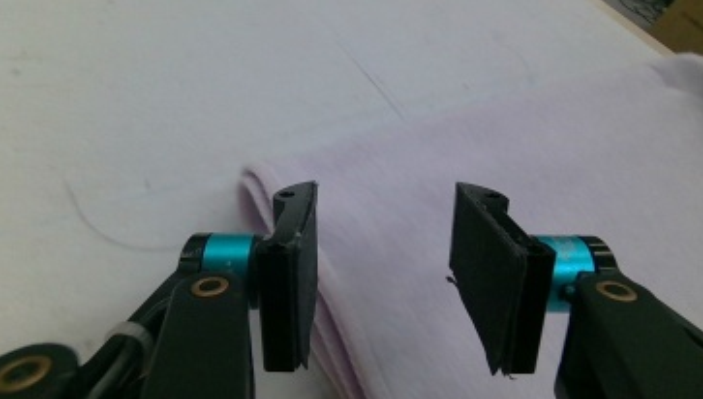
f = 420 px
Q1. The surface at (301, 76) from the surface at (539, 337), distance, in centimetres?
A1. Approx. 16.8 cm

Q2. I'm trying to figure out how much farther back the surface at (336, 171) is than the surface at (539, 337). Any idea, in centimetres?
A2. Approx. 10.0 cm

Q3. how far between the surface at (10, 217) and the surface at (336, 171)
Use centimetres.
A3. Approx. 11.0 cm

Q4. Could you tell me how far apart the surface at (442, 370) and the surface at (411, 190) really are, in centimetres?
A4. Approx. 7.5 cm

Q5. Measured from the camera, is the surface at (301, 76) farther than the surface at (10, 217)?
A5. Yes

